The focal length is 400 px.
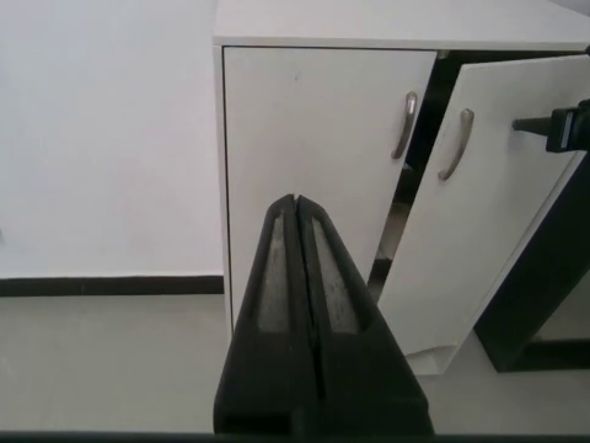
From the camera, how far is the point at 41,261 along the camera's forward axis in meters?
1.011

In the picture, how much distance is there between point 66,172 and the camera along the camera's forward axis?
85.4 cm

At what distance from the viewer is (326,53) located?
465 mm

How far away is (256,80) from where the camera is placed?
1.539 ft

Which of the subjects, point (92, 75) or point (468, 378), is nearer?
point (92, 75)

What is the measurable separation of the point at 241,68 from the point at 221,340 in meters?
0.784

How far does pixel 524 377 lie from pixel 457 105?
872 millimetres

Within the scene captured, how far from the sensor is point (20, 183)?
0.856 m

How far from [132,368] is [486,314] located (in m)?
0.921

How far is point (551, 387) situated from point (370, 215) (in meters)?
0.806

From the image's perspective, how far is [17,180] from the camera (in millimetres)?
851

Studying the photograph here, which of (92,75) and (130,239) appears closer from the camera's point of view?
(92,75)

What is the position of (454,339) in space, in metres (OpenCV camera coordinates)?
(0.356, 0.265, 0.934)

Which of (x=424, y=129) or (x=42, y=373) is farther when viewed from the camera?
(x=42, y=373)

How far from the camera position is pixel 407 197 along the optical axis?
0.652 m

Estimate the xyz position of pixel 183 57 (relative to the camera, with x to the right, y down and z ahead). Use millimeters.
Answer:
(-206, -303, 731)

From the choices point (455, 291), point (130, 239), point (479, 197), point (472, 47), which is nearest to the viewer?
point (472, 47)

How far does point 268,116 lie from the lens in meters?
0.502

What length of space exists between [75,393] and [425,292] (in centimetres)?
82.8

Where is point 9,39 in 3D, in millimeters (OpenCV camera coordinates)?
(-506, -322, 675)

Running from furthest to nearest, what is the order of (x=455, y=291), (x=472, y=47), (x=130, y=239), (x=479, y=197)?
(x=130, y=239) → (x=455, y=291) → (x=479, y=197) → (x=472, y=47)

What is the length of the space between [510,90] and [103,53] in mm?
660

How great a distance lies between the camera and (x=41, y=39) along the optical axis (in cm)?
68.2
